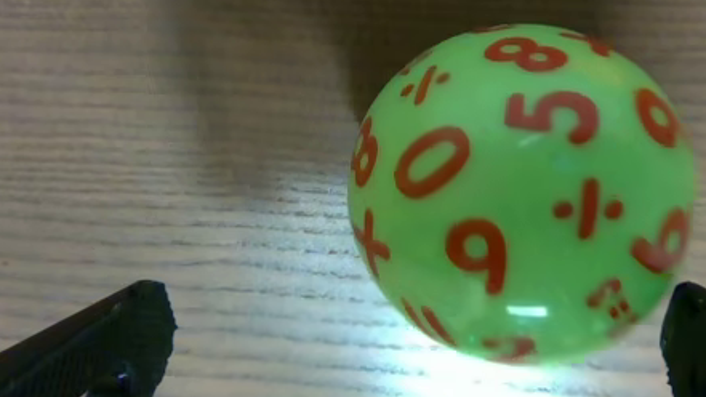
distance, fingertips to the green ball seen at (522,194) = 36mm
